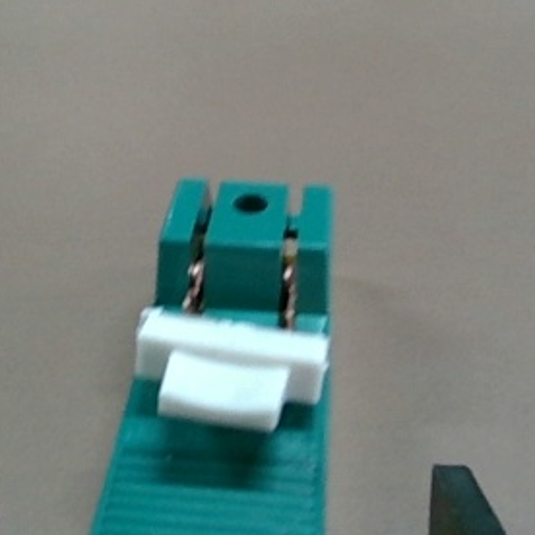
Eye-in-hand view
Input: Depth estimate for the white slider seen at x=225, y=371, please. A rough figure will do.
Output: Roughly 6 inches.
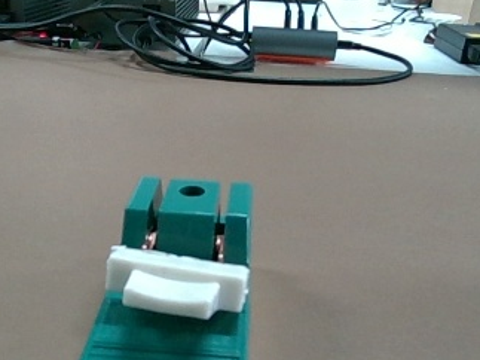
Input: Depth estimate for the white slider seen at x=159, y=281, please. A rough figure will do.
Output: Roughly 6 inches.
